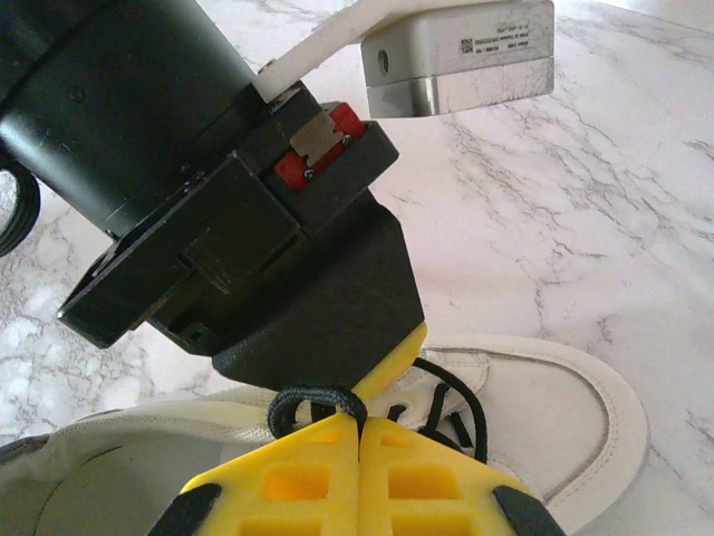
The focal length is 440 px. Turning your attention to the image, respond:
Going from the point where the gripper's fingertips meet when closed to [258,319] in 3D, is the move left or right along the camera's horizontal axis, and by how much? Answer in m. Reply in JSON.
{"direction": "left", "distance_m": 0.025}

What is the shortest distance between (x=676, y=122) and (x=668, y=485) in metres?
0.273

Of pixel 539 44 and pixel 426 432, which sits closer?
pixel 539 44

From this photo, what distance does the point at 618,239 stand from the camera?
264 millimetres

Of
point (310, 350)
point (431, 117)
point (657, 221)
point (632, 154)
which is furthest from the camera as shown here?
point (431, 117)

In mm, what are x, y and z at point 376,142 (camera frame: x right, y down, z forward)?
(4, -26, 88)

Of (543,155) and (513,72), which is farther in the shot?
(543,155)

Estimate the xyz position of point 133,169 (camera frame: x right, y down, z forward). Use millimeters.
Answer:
(-45, -20, 87)

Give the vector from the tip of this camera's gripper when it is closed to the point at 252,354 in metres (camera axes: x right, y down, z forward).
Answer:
(-0.027, -0.015, 0.016)

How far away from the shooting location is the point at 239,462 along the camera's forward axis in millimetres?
71

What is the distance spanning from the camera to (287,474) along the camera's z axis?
0.072 meters

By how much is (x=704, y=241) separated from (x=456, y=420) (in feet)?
0.705

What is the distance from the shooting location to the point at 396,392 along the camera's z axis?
15.5cm

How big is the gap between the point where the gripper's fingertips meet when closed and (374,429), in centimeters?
1.2

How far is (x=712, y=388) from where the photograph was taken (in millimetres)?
206

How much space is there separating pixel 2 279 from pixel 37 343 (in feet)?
0.214

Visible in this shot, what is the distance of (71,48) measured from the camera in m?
0.080

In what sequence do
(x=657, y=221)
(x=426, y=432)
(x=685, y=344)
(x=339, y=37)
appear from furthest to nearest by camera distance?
1. (x=657, y=221)
2. (x=685, y=344)
3. (x=426, y=432)
4. (x=339, y=37)

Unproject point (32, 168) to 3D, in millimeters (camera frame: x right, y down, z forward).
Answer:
(-68, -22, 91)

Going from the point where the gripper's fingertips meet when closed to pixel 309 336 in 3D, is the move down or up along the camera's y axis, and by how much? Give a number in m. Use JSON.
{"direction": "up", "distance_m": 0.019}

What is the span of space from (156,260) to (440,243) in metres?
0.215

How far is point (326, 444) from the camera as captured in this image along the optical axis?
7.8 cm

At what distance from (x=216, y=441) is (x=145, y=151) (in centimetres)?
9.9

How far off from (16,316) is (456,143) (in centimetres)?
31.3

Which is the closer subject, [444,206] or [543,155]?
[444,206]

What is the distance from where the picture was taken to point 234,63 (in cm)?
9.7

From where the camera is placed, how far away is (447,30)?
10.1cm
